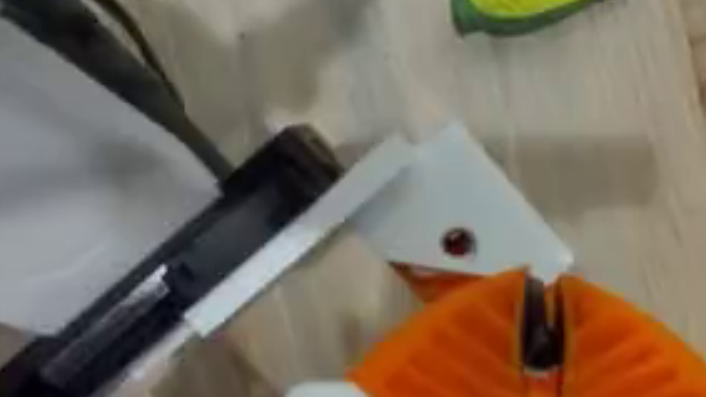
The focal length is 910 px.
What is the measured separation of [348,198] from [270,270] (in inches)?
1.05

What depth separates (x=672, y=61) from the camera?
0.42 m

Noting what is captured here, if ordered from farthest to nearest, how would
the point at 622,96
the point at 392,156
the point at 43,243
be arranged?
the point at 622,96, the point at 392,156, the point at 43,243

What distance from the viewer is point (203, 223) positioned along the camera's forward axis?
237mm

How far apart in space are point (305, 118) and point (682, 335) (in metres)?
0.21

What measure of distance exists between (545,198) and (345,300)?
0.11m

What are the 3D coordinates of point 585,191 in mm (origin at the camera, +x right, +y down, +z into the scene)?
(110, -4, 425)

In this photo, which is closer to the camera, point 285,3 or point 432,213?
point 432,213

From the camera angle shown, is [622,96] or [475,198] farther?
[622,96]

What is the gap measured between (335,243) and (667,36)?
18.4cm

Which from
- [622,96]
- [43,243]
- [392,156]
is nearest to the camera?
[43,243]

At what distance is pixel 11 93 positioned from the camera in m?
0.18

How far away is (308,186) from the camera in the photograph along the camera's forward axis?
23.8 cm

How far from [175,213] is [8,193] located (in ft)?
0.15

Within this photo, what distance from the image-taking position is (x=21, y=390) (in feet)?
0.80

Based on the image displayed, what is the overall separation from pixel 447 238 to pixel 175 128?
0.250ft

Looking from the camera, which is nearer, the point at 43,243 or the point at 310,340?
the point at 43,243

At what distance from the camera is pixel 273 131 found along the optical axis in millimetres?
432

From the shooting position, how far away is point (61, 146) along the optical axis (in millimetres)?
200

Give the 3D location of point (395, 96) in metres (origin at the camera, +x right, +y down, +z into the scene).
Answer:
(0.020, -0.047, 0.428)

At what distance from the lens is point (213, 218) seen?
0.776 ft

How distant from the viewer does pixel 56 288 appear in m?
0.22

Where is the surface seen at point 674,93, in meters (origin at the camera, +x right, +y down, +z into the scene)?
(0.152, -0.051, 0.420)
